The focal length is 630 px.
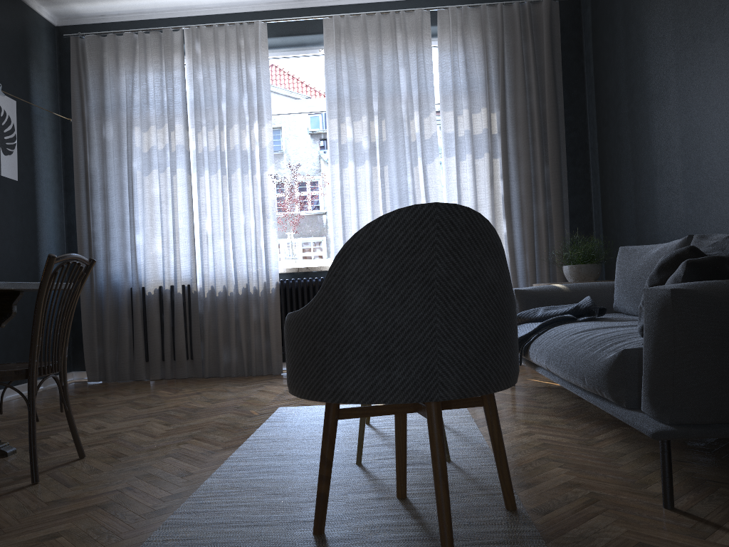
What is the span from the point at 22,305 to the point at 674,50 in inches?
179

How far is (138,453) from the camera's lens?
2.60 m

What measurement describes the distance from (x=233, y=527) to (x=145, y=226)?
12.3 feet

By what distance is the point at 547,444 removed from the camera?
2.41m

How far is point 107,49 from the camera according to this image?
5074 mm

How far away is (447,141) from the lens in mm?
4880

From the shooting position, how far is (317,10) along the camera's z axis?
16.8 ft

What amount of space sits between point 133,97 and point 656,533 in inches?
190

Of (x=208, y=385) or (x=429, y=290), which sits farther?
(x=208, y=385)

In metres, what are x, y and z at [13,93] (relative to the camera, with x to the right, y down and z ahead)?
(-2.56, -1.39, 4.61)

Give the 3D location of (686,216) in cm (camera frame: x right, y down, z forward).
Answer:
(174, -36, 341)

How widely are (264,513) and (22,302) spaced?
3588 millimetres

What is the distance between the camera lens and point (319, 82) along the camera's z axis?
5339 millimetres

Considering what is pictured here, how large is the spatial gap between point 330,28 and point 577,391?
3.71 meters

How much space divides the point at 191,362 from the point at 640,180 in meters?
3.53

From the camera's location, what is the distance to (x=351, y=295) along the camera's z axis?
1469 mm

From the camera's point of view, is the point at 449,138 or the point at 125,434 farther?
the point at 449,138

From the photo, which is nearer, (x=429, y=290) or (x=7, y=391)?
(x=429, y=290)

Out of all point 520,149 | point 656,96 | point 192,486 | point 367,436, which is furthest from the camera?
point 520,149

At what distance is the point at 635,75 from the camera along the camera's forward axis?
13.2 ft

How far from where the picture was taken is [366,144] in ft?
16.2

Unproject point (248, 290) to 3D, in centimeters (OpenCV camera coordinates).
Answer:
(-90, 6, 491)

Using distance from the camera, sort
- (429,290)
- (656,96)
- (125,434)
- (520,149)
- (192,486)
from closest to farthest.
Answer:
(429,290) → (192,486) → (125,434) → (656,96) → (520,149)
